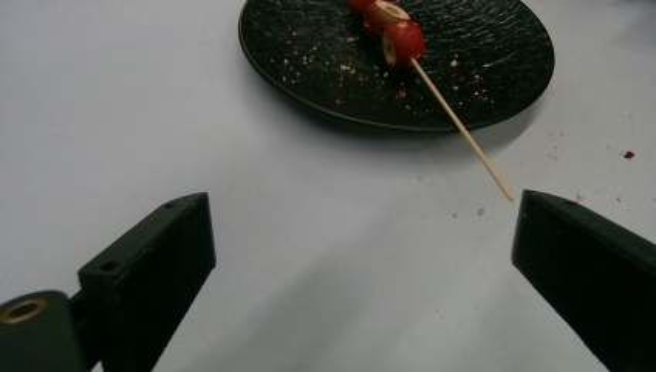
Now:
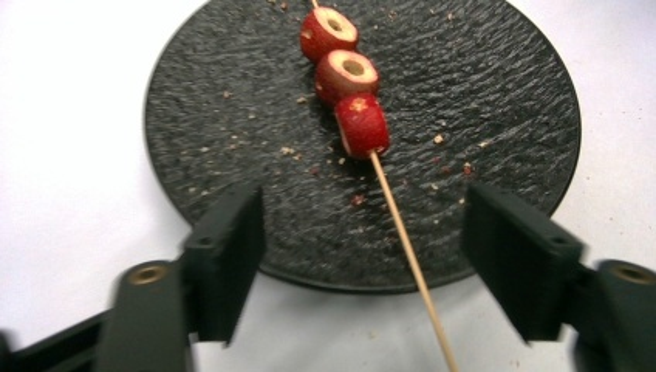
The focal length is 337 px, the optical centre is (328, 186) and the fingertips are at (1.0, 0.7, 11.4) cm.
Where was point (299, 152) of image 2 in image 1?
[353, 69]
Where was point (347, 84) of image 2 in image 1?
[390, 18]
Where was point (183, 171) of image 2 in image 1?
[274, 69]
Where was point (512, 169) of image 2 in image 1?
[509, 76]
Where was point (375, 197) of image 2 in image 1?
[414, 93]
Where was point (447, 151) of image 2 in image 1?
[461, 70]
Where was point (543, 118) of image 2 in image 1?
[527, 48]
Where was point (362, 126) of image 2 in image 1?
[406, 36]
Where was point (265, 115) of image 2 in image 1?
[324, 48]
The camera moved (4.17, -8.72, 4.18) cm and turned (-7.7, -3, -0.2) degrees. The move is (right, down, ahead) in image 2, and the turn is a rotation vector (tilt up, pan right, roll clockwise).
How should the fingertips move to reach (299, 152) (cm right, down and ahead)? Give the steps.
In image 1: (353, 69)
Lens distortion: small
With the camera's turn undone = (353, 69) rotated by (7.7, 3, 0.2) degrees = (373, 15)
Parallax in y = 15 - 152 = -137 px
Pixels from centre = 15 - 186 = -171 px
Depth = (focal length * move down - pixels from centre * move ahead) / parallax = (337 * (-8.72) - (-171) * 4.18) / (-137) = (-2938.64 - (-714.78)) / (-137) = -2223.86 / (-137) = 16.2 cm
Right of the camera = (x - centre x) * depth / focal length = (299 - 328) * 16.2 / 337 = -1.4 cm
Down from the camera = (y - centre y) * depth / focal length = (152 - 186) * 16.2 / 337 = -1.6 cm
From the fingertips = (right, down, depth) - fingertips = (-1.4, -1.6, 16.2) - (1.0, 0.7, 11.4) = (-2.4, -2.3, 4.8) cm
If I closed now, would that point be between the fingertips? no
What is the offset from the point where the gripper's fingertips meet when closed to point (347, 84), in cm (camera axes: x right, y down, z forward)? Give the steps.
In image 1: (390, 18)
Lens distortion: small
With the camera's turn undone = (390, 18) rotated by (7.7, 3, 0.2) degrees = (415, -45)
Parallax in y = -45 - 84 = -129 px
Pixels from centre = -45 - 186 = -231 px
Depth = (focal length * move down - pixels from centre * move ahead) / parallax = (337 * (-8.72) - (-231) * 4.18) / (-129) = (-2938.64 - (-965.58)) / (-129) = -1973.06 / (-129) = 15.3 cm
Right of the camera = (x - centre x) * depth / focal length = (347 - 328) * 15.3 / 337 = 0.9 cm
Down from the camera = (y - centre y) * depth / focal length = (84 - 186) * 15.3 / 337 = -4.6 cm
From the fingertips = (right, down, depth) - fingertips = (0.9, -4.6, 15.3) - (1.0, 0.7, 11.4) = (-0.1, -5.3, 3.9) cm
If I closed now, would that point be between the fingertips? no
